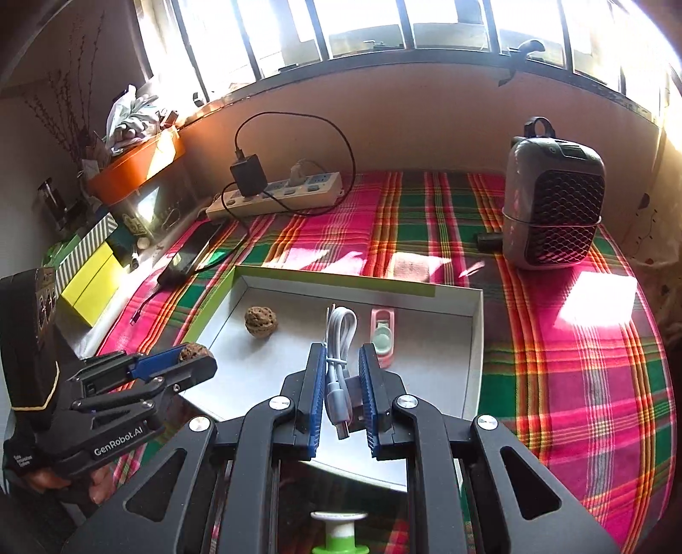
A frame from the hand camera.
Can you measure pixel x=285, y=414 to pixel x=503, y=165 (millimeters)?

about 480 millimeters

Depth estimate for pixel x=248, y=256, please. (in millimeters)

about 337 millimeters

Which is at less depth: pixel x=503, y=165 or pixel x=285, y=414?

pixel x=285, y=414

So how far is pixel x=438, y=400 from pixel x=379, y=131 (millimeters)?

about 411 millimeters

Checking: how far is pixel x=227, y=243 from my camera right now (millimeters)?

about 382 millimeters

